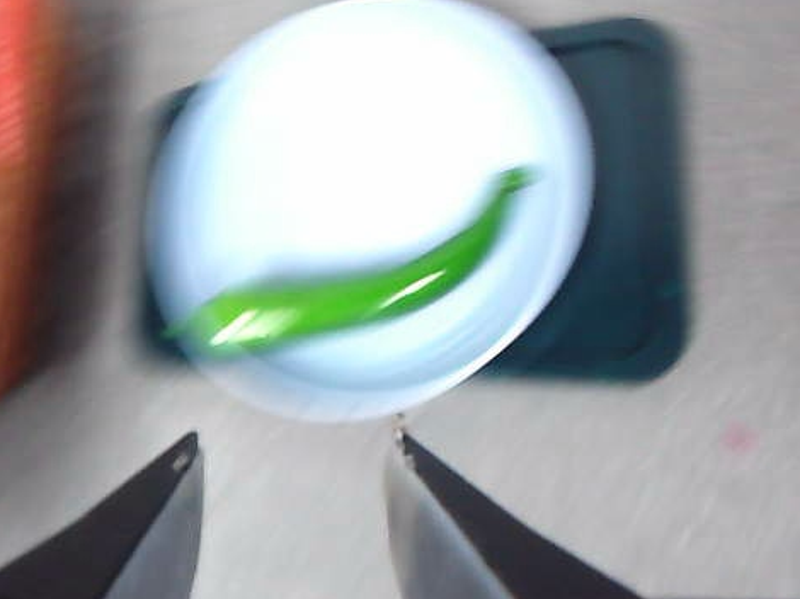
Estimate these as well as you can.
How far across, left or right, is the pepper at column 351, row 286 from the jaws, in inches? Tell me briefly.
Answer: Approximately 1.0 inches right.
Determine the axial distance between the fingertips and the pale blue plate at column 368, row 102. Answer in inches. Tell me briefly.
Answer: It's 10.7 inches.
how far should the hand go to the side and up or down to be in front of the pale blue plate at column 368, row 102
Answer in inches. Tell me briefly.
Answer: Just 1.4 inches right and 1.1 inches up.
